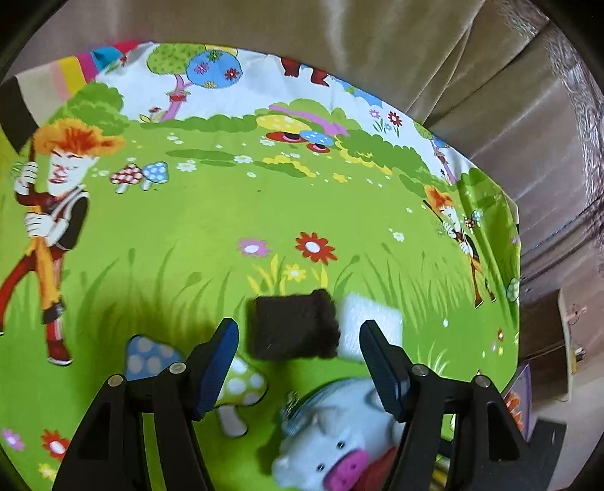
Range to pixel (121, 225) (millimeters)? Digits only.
151
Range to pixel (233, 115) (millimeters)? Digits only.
276
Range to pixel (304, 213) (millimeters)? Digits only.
229
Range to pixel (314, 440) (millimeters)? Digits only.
112
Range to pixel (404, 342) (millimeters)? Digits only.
202
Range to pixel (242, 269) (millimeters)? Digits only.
177
